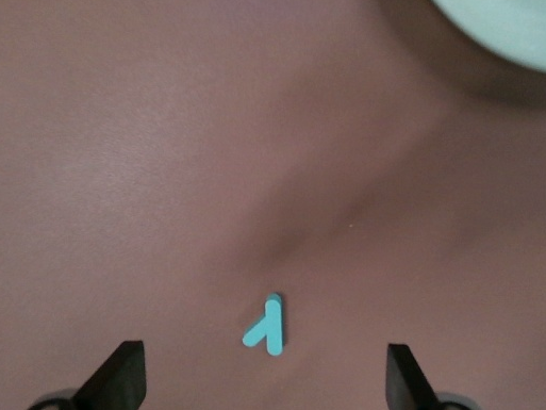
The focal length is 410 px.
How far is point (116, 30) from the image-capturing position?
0.673 ft

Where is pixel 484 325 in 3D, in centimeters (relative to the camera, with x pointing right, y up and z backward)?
(12.4, -7.0, -23.3)

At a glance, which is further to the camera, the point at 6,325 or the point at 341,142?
the point at 6,325

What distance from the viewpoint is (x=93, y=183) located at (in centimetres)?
22.4

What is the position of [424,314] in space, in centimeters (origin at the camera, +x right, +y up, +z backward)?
(8.7, -6.3, -23.3)

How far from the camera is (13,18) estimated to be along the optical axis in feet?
0.68

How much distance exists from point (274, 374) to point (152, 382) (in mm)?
74

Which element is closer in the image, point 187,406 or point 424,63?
point 424,63

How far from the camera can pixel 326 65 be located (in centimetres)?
20.3

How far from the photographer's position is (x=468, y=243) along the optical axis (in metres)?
0.22

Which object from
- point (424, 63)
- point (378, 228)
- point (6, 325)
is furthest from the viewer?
point (6, 325)

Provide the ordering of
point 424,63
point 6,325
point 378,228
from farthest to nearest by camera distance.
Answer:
1. point 6,325
2. point 378,228
3. point 424,63

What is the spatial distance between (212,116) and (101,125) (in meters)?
0.06

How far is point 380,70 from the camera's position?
20.2 cm

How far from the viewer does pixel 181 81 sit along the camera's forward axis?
209 millimetres

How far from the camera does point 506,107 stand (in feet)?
0.67

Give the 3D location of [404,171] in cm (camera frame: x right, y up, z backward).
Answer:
(7.0, 1.7, -21.4)

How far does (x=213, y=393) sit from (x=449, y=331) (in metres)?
0.15

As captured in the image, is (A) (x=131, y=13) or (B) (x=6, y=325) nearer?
(A) (x=131, y=13)

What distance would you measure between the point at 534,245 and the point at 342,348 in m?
0.12

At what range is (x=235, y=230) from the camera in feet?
0.74

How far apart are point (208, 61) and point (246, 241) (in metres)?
0.10

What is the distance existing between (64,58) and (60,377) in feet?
0.61
